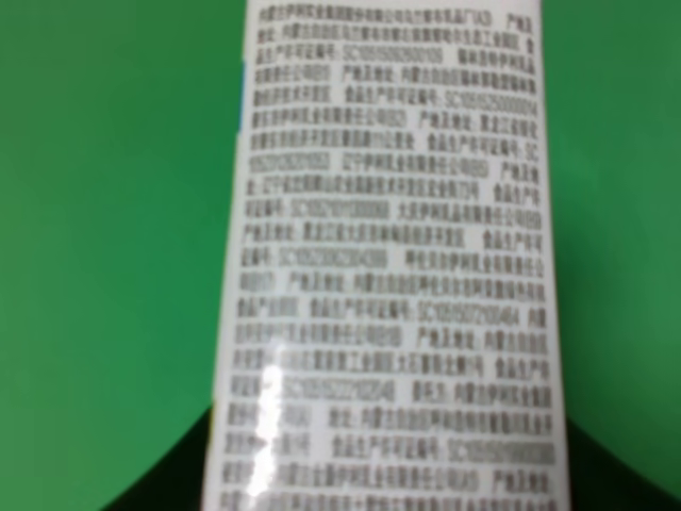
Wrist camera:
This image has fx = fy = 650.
Calculate the distance from point (666, 397) to point (641, 398). Report lengths in centimeters. Digits only.
Answer:
1.0
How far does the camera sit from point (162, 306)? Report lengths in centimeters. Digits only.
Answer:
25.6
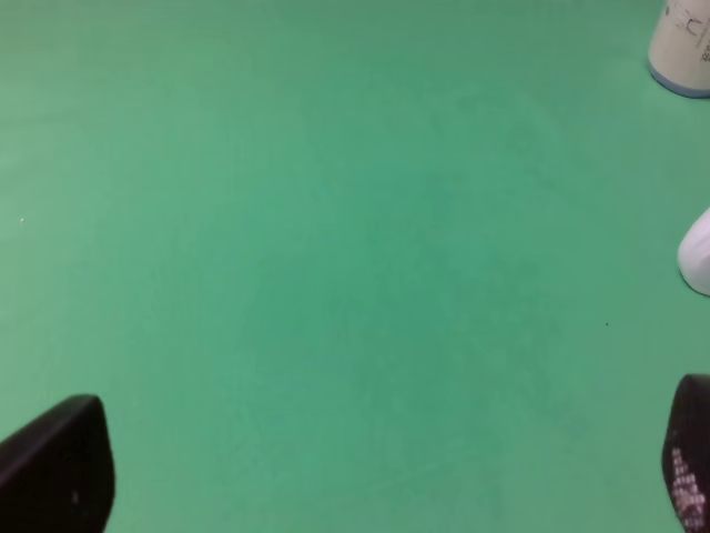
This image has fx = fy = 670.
Calculate the distance from point (584, 252) to point (220, 402). Report lengths in centimeters. Digits only.
Answer:
23.2
How far does the camera sit from point (85, 297)? Report lengths in centimeters. Digits only.
Answer:
40.4
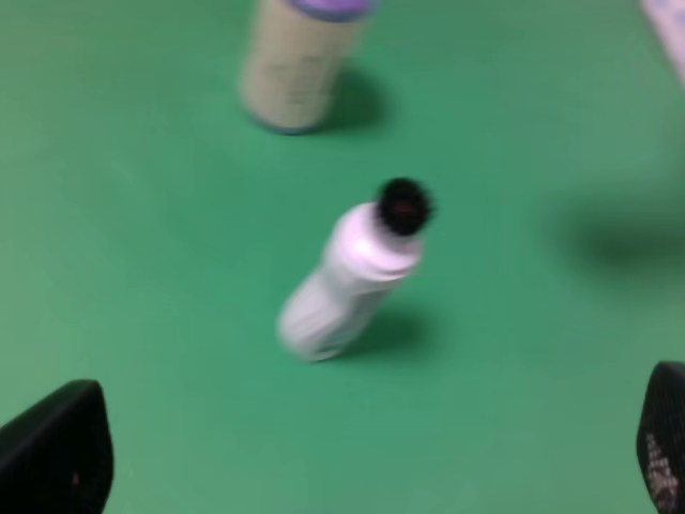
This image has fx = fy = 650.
Calculate the distance from point (96, 92) to point (188, 70). Report lengths in centimeters. Digits only.
Answer:
6.5
How far does the camera sit from point (490, 377)? Report lengths in centimeters. Digits only.
Answer:
41.0
